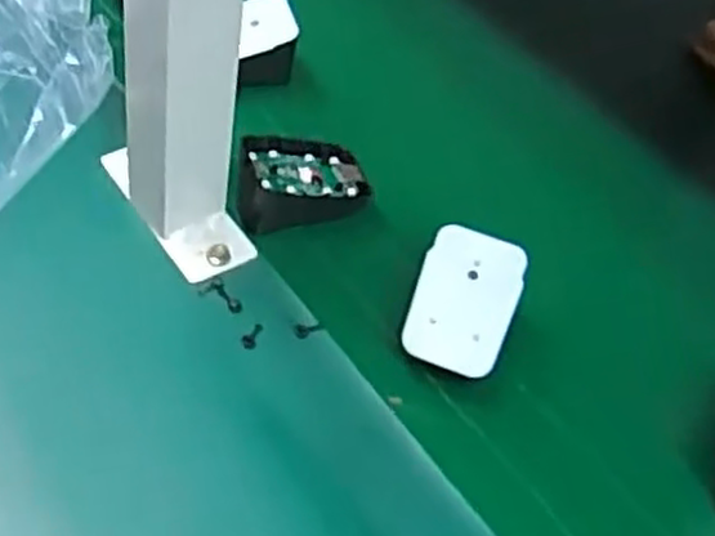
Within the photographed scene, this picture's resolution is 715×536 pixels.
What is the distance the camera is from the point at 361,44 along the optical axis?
1.863 feet

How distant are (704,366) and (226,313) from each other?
23.3cm

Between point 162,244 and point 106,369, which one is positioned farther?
point 162,244

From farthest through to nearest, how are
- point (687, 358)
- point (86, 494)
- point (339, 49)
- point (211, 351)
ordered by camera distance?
point (339, 49)
point (687, 358)
point (211, 351)
point (86, 494)

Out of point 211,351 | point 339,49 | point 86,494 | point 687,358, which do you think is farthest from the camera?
point 339,49

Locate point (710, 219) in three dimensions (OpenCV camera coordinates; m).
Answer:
(0.194, -0.027, 0.533)

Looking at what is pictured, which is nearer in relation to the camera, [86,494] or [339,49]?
[86,494]

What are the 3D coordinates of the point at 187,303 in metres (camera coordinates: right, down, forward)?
(-0.082, 0.017, 0.437)

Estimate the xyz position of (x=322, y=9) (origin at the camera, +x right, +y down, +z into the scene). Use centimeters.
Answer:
(-2.2, -16.3, 57.3)

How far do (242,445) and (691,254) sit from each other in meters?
0.268

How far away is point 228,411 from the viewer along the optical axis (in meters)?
0.404

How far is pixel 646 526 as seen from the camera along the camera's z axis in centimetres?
41.2

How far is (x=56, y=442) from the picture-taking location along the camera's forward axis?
15.02 inches

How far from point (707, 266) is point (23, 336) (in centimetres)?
35.3

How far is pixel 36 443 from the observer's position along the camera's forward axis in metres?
0.379

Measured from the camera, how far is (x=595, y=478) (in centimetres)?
42.0

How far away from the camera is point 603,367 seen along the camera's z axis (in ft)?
1.504

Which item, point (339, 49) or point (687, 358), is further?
point (339, 49)

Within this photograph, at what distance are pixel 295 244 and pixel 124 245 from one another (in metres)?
0.087

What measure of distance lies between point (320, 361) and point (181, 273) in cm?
8.2

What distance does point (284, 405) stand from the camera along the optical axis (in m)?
0.410

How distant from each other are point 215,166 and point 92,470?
0.160m

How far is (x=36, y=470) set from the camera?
37.3cm
